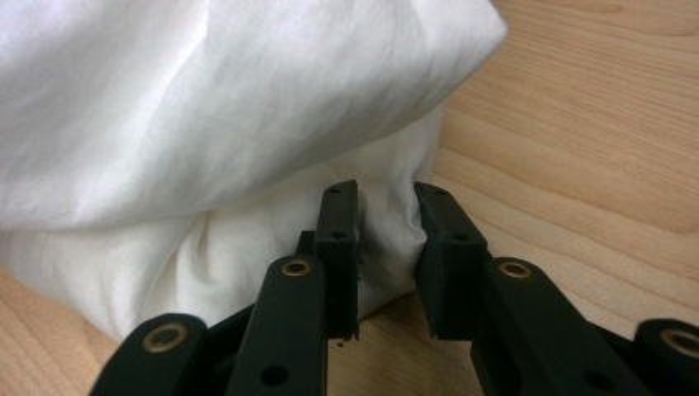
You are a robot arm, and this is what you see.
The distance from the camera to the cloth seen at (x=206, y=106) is 5.7 cm.
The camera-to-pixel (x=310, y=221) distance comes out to 9.7 cm.
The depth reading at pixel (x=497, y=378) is 6.8 cm.
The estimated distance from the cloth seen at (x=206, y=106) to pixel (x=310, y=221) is 4.7 cm.
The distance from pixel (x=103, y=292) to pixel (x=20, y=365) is 5.1 cm.
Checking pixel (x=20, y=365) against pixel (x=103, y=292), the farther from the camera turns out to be pixel (x=20, y=365).
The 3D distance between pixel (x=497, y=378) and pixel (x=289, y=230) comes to 5.8 cm.
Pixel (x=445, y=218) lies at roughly 8.2 cm from the camera.
